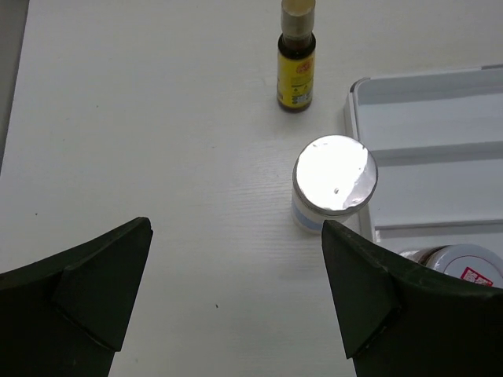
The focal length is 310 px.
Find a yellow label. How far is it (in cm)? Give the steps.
Location: (295, 74)
Edge pixels: (278, 79), (312, 80)
Size in the image = √((312 − 278)² + (80 − 79)²) = 34 px
Physical size ≈ 3.7 cm
Depth = focal length × physical size ÷ size in the image = 310 × 3.7 ÷ 34 = 33.7 cm
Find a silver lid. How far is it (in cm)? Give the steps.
Location: (335, 169)
Edge pixels: (298, 157), (371, 193)
Size in the image = √((371 − 298)² + (193 − 157)²) = 81 px
Physical size ≈ 5.6 cm
Depth = focal length × physical size ÷ size in the image = 310 × 5.6 ÷ 81 = 21.4 cm
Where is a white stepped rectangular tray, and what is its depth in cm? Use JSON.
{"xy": [430, 127], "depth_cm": 35.7}
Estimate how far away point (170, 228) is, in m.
0.373
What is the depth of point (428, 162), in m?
0.348
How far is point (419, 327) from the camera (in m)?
0.065
